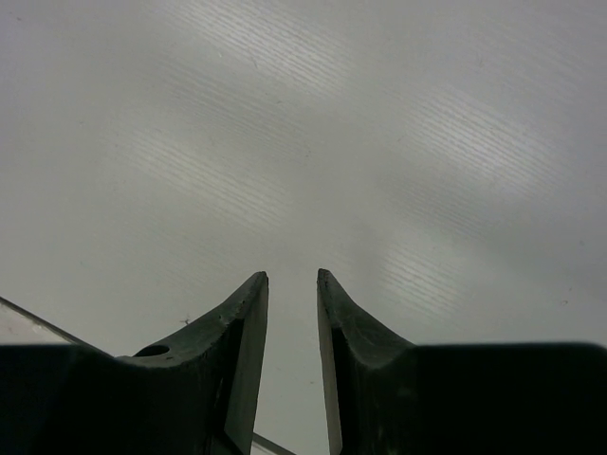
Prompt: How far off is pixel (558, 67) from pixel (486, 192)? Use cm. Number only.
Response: 8

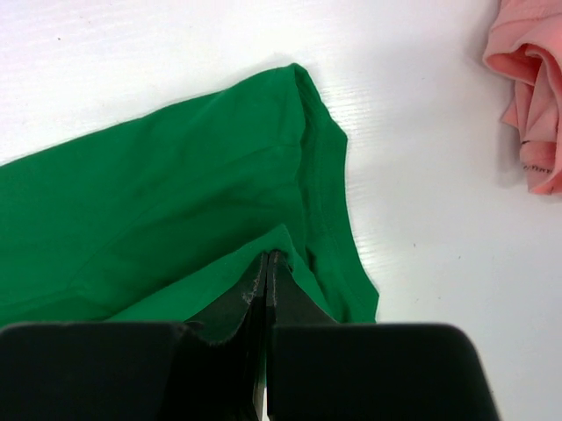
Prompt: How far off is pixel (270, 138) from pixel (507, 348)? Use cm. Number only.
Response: 28

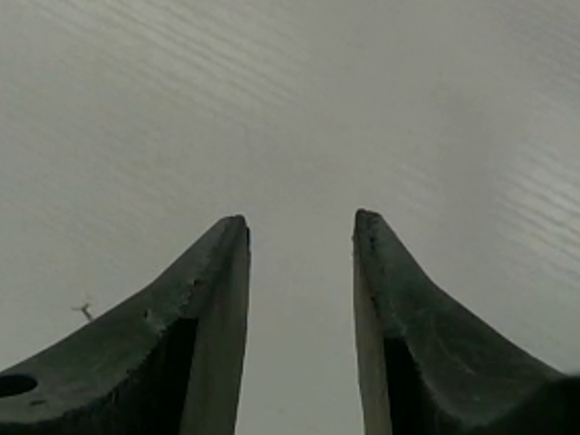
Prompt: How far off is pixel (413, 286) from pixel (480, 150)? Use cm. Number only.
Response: 17

